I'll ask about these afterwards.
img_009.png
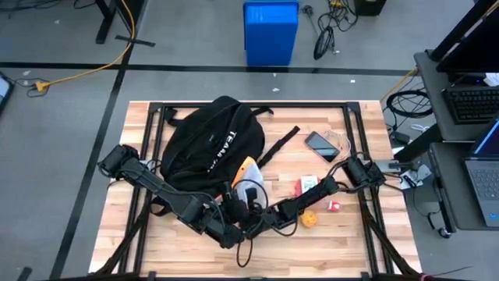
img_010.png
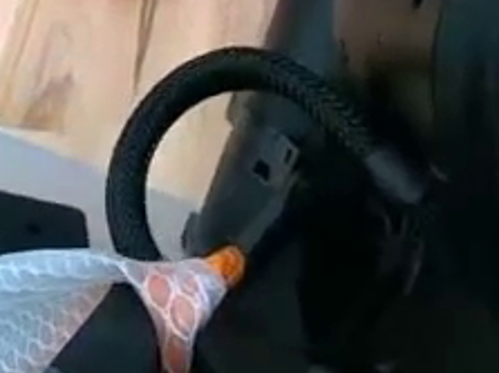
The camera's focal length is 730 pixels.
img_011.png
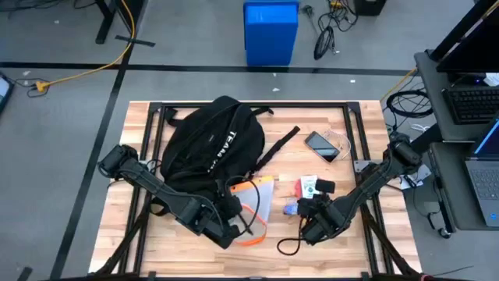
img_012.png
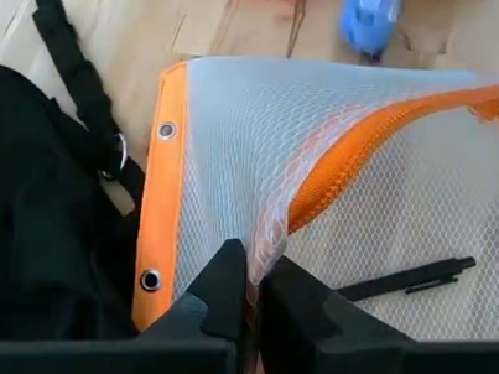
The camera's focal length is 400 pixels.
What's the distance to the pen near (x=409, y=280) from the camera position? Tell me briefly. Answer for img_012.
252mm from the camera.
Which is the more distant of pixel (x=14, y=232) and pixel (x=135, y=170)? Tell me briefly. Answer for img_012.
Farther: pixel (x=135, y=170)
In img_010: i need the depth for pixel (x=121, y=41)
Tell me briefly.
The camera is 333mm from pixel (x=121, y=41).
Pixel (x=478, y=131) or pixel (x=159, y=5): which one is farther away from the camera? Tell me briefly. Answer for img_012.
Pixel (x=159, y=5) is farther.
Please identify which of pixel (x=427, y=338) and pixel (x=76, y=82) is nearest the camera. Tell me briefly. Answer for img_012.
Pixel (x=427, y=338), by the look of it.
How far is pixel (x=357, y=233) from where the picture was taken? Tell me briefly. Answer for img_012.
Around 268mm.
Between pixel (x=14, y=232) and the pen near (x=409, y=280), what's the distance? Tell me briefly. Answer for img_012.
Straight line: 255mm.
